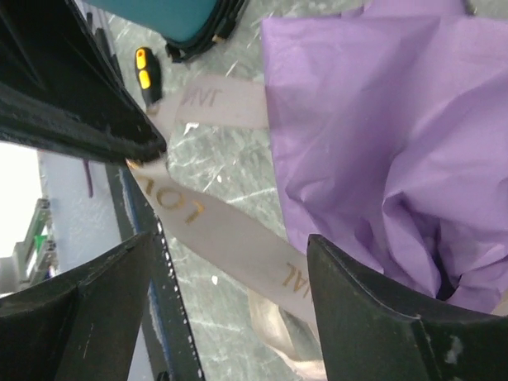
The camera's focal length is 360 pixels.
Prompt: Is the purple paper at pixel column 426, row 99 less than 20 cm from the gripper's fingertips? Reply YES or NO.
Response: YES

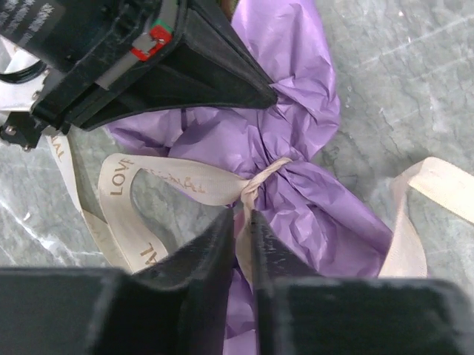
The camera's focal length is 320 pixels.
Prompt: Is the purple paper at pixel column 329, row 228 less than 3 cm from the gripper's fingertips? Reply YES or NO.
Response: NO

